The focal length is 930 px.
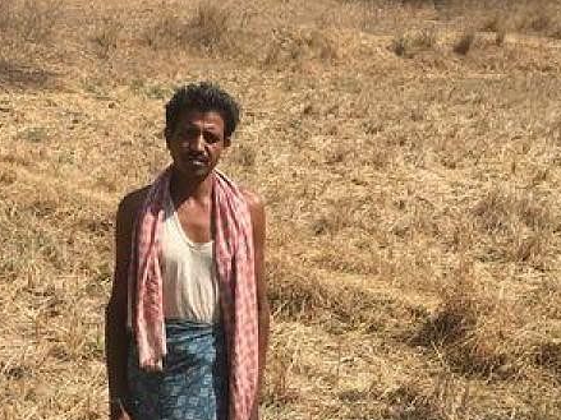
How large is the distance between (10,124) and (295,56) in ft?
20.8

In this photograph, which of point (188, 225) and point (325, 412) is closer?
point (188, 225)

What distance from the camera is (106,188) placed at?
23.8ft

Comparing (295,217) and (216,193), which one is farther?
(295,217)

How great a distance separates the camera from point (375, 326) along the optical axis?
202 inches

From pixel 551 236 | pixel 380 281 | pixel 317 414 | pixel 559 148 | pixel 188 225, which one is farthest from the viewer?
pixel 559 148

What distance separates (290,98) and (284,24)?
522 centimetres

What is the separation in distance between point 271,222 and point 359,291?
1414 millimetres

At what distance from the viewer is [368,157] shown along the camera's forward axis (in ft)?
28.5

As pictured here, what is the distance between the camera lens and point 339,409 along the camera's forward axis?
4313mm

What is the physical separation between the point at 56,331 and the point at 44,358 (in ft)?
1.05

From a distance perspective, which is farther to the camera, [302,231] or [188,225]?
[302,231]

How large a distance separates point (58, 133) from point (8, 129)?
498mm

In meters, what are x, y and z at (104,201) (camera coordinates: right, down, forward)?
(-1.32, -0.07, 6.85)

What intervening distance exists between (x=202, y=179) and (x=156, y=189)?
4.8 inches

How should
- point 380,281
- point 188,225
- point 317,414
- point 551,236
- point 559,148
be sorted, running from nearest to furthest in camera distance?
point 188,225, point 317,414, point 380,281, point 551,236, point 559,148

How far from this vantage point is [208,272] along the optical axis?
8.01 ft

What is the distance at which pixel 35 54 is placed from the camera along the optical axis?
12.7 m

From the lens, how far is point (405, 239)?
662 centimetres

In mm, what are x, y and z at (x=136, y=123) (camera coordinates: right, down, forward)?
(-1554, -930, 9874)

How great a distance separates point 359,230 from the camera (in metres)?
6.69

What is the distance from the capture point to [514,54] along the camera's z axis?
53.8 ft

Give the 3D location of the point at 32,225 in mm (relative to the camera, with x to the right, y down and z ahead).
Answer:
(-1700, 104, 6226)
